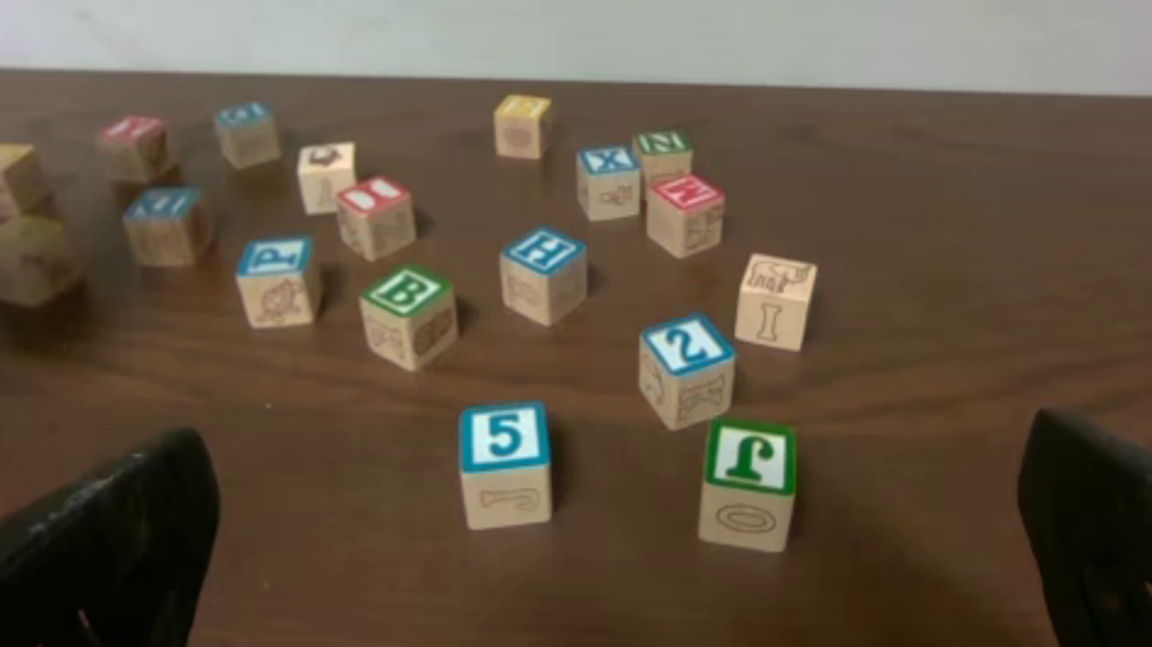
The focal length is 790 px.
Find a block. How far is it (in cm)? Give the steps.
Pixel: (504, 438)
Opposite edges: (502, 406), (509, 526)
Apparent size = √((509 - 502)² + (526 - 406)²) = 120 px
Real size ≈ 4.1 cm
Depth = focal length × real size / apparent size = 790 × 4.1 / 120 = 27.0 cm
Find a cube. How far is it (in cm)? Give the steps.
Pixel: (748, 467)
Opposite edges: (741, 545), (757, 424)
Apparent size = √((757 - 741)² + (545 - 424)²) = 122 px
Real size ≈ 4.0 cm
Depth = focal length × real size / apparent size = 790 × 4.0 / 122 = 25.9 cm
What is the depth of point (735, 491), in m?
0.259
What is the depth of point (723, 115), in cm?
56.4
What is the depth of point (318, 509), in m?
0.286
